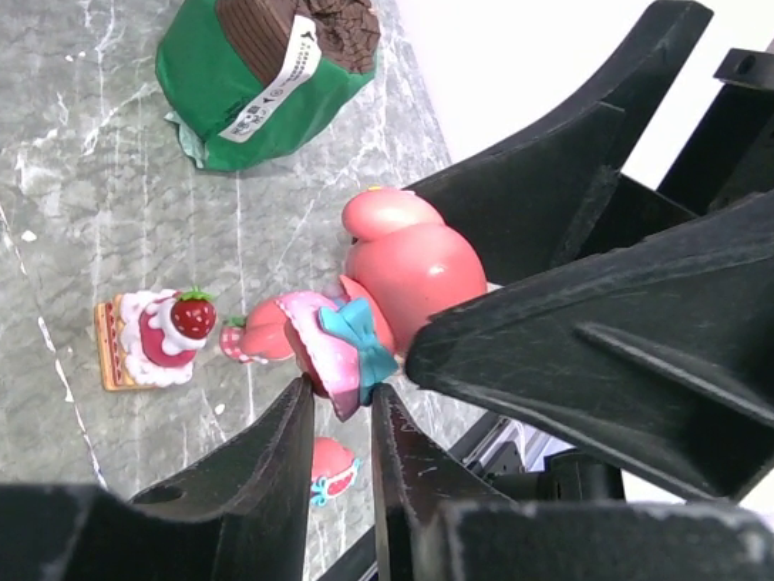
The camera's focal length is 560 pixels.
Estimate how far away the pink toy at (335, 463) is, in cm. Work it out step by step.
True size: about 3.3 cm
Endpoints: (333, 497), (337, 443)
Apparent size = sqrt((337 - 333)^2 + (497 - 443)^2) = 54 px
Depth = focal length * true size / apparent size = 560 * 3.3 / 54 = 34.2 cm
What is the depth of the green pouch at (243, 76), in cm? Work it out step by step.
True size: about 14.6 cm
Endpoints: (157, 76), (373, 76)
Apparent size = 373 - 157 = 216 px
Depth = focal length * true size / apparent size = 560 * 14.6 / 216 = 37.9 cm
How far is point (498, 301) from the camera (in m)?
0.108
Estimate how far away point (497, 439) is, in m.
0.629
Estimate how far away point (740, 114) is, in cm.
16.2
